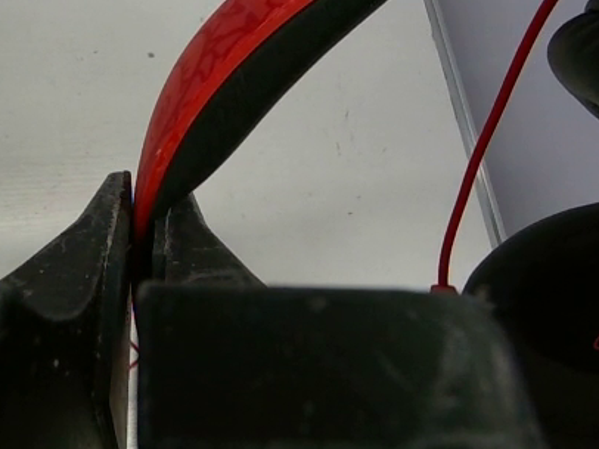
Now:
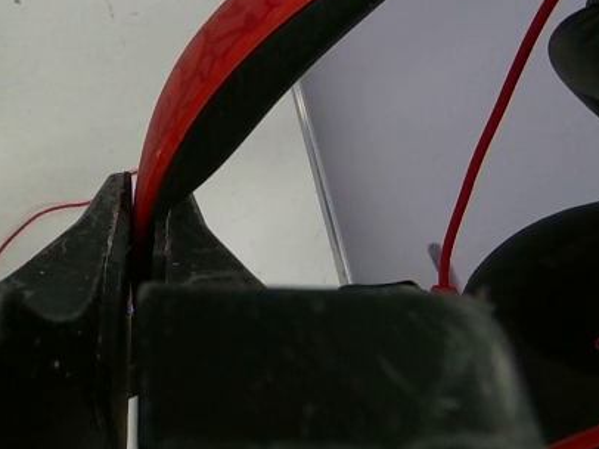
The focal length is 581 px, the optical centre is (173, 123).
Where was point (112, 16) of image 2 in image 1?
hidden
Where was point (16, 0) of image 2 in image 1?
[150, 54]
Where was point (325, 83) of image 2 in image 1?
[510, 146]
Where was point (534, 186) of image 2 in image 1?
out of view
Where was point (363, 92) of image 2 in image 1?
[562, 158]
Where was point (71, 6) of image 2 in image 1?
hidden
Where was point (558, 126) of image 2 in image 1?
out of view
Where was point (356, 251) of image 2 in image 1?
hidden
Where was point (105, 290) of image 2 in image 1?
on the gripper
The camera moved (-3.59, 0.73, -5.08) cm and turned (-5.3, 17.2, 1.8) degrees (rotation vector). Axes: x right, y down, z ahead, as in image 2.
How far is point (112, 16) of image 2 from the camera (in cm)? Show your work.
Match in image 1: hidden, so can't triangulate
Depth ≈ 65.3 cm
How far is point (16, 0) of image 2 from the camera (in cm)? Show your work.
Match in image 1: (150, 54)
Lens distortion: small
Corrected for the turn = (150, 54) rotated by (5.3, -17.2, -1.8) degrees = (-38, -4)
Disparity in x = -38 - 16 = -54 px
Pixels from centre = -38 - 173 = -211 px
Depth = (focal length · move right - pixels from centre · move ahead) / disparity = (581 · (-3.59) - (-211) · (-5.08)) / (-54) = (-2085.79 - 1071.88) / (-54) = -3157.67 / (-54) = 58.5 cm
